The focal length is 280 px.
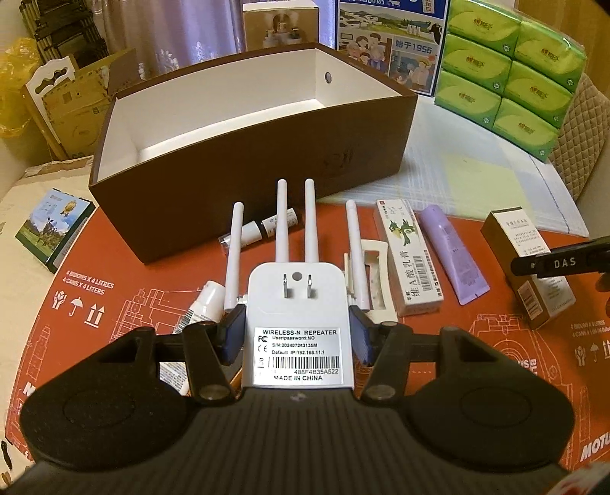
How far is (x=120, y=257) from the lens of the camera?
288 mm

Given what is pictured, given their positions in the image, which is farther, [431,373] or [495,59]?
[495,59]

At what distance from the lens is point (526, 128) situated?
1.216ft

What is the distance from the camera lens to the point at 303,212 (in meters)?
0.322

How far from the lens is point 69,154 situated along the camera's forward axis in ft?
3.112

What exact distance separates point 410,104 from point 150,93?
0.362 m

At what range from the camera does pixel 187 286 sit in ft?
0.874

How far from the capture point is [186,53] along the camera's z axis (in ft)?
4.157

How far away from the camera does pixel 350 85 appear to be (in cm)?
37.0

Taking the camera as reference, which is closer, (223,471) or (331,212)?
(223,471)

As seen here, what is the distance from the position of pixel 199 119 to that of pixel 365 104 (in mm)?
296

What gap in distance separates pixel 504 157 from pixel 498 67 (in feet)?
0.551

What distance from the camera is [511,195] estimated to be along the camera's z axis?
0.334 m

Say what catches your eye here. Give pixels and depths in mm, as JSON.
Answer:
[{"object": "cream hair clip", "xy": [375, 277], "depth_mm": 242}, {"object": "purple tube", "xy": [453, 251], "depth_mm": 263}, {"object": "white tube", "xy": [202, 308], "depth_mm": 224}, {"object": "white wireless repeater", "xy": [297, 304], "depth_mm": 137}, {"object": "open brown box", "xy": [248, 152], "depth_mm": 235}, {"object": "small picture box", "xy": [54, 228], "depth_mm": 523}]

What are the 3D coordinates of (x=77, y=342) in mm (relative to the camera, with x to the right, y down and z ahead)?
(-234, 107, 220)

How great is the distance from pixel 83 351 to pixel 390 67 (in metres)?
0.687

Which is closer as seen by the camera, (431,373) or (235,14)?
(431,373)

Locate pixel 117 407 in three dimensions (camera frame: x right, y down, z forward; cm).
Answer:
(-4.1, 3.8, 4.7)
